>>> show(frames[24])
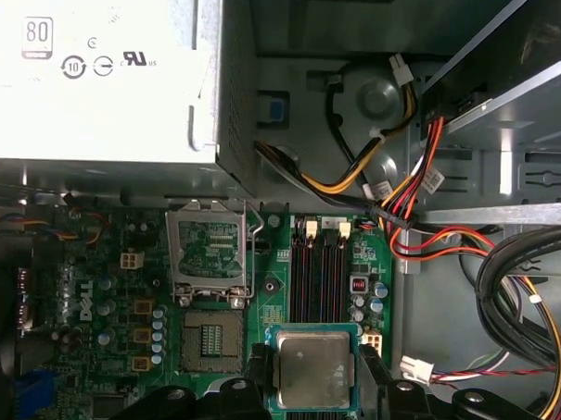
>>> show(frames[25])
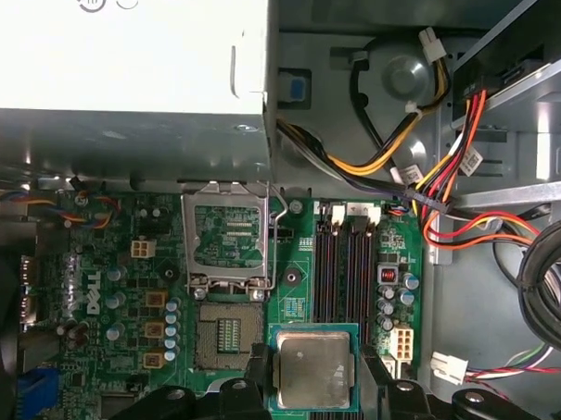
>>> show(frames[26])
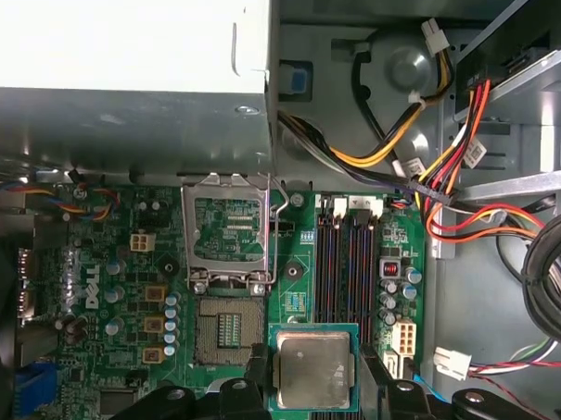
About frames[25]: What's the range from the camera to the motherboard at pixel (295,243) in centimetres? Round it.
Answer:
23
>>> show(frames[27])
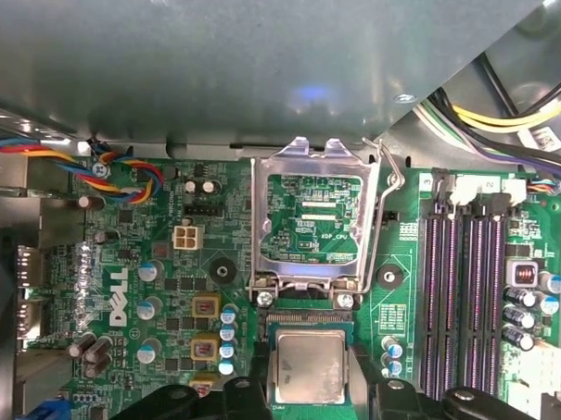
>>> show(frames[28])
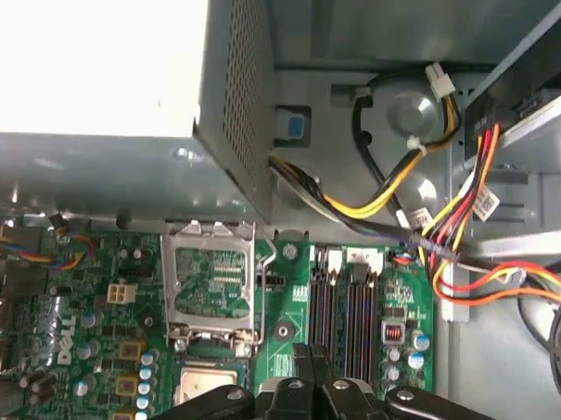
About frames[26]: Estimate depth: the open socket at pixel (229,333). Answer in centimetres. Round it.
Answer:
22
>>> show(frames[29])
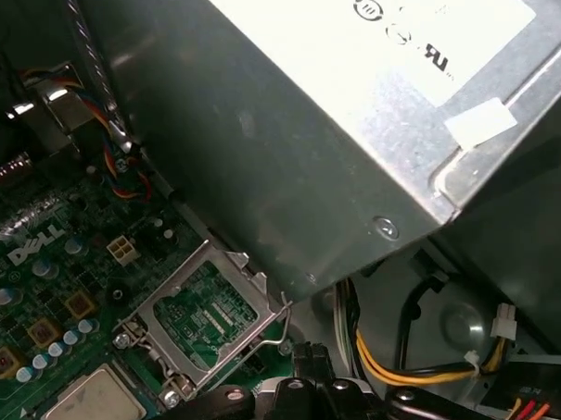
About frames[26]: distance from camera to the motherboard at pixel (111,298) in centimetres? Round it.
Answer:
21
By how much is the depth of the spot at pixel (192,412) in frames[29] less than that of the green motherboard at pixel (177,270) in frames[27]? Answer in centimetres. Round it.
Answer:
7
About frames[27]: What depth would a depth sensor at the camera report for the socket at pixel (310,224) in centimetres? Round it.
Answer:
17
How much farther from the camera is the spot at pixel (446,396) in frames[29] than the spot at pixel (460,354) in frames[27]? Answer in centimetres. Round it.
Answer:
4
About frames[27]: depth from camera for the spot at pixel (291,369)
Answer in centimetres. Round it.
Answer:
16
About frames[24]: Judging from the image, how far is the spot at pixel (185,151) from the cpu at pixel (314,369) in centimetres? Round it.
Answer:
11
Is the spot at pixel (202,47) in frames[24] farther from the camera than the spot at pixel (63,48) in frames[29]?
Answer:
No.
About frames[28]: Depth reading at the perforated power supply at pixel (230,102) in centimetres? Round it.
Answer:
10
